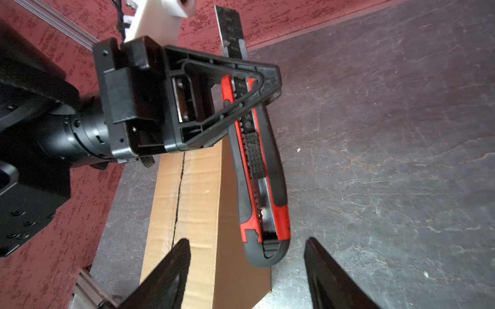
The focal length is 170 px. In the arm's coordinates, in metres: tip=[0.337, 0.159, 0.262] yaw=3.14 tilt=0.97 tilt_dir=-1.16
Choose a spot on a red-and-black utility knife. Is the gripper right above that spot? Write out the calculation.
Red-and-black utility knife: pixel (262, 189)
Going straight down, the gripper lands at: (272, 242)
Gap right in the image ≈ -0.001 m
Gap up in the image ≈ 0.035 m
Image right, in the arm's axes = (cos(yaw), sin(yaw)) = (cos(3.14), sin(3.14)) = (-1.000, 0.002)
Image up, in the arm's axes = (-sin(yaw), cos(yaw)) = (-0.002, -1.000)
Move = gap right × image right + gap up × image up = -0.001 × (-1.000, 0.002) + 0.035 × (-0.002, -1.000) = (0.001, -0.035) m
Target = tip + move = (0.337, 0.159) + (0.001, -0.035) = (0.338, 0.124) m
Length of the move = √(0.001² + (-0.035)²) = 0.035 m
Lined up (within 0.02 m)? 0.035 ≥ 0.02, so no
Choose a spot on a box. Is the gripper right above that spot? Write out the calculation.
Box: pixel (195, 202)
Going straight down, the gripper lands at: (272, 242)
Gap right in the image ≈ -0.121 m
Gap up in the image ≈ 0.040 m
Image right, in the arm's axes = (cos(yaw), sin(yaw)) = (cos(3.14), sin(3.14)) = (-1.000, 0.002)
Image up, in the arm's axes = (-sin(yaw), cos(yaw)) = (-0.002, -1.000)
Move = gap right × image right + gap up × image up = -0.121 × (-1.000, 0.002) + 0.040 × (-0.002, -1.000) = (0.121, -0.040) m
Target = tip + move = (0.337, 0.159) + (0.121, -0.040) = (0.458, 0.119) m
Length of the move = √(0.121² + (-0.040)²) = 0.127 m
Lined up (within 0.02 m)? 0.127 ≥ 0.02, so no
